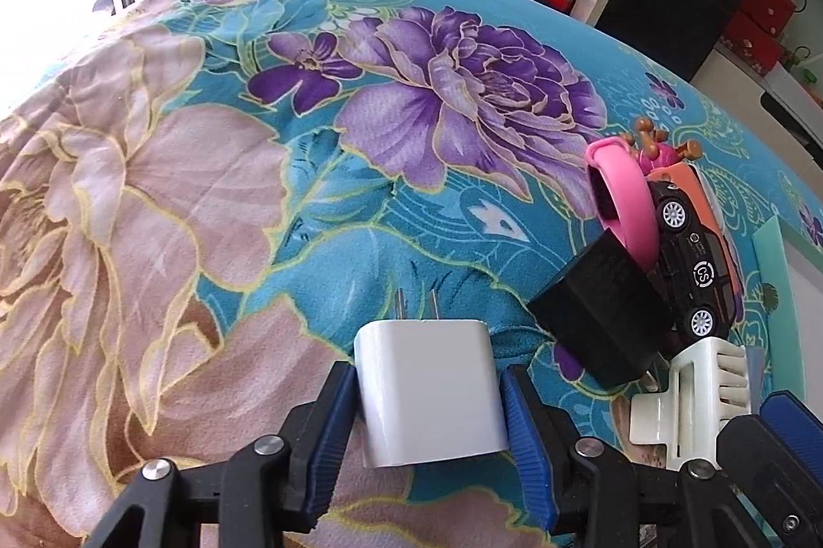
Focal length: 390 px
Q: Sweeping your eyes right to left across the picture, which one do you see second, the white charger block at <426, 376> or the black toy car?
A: the white charger block
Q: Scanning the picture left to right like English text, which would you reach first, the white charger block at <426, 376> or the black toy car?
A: the white charger block
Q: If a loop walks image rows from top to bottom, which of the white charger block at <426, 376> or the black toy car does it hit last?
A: the white charger block
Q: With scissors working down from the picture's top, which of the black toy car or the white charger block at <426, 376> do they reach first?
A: the black toy car
